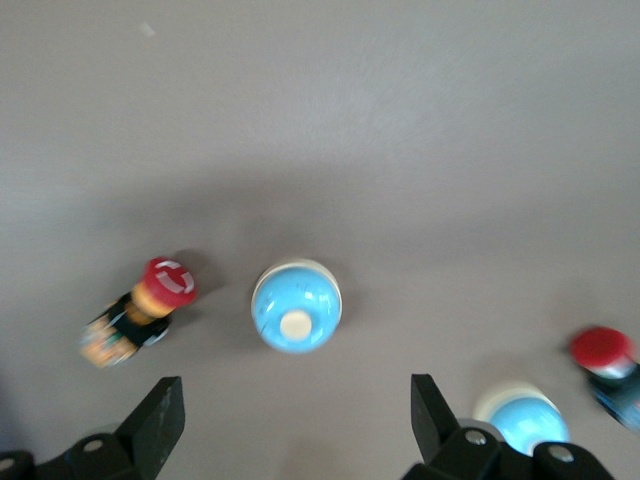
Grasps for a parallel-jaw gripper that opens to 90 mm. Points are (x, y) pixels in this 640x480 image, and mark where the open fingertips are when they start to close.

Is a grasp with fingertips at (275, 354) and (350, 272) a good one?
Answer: Yes

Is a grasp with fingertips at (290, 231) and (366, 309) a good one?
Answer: No

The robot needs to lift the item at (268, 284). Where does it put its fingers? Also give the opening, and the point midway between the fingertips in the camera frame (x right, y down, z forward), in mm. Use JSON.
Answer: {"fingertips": [[237, 297], [356, 304]], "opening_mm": 83, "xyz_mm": [-17, 42, 272]}

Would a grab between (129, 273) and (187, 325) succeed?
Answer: Yes

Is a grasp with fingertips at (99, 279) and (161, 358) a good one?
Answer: Yes

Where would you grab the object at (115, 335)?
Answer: [[113, 280], [181, 337]]

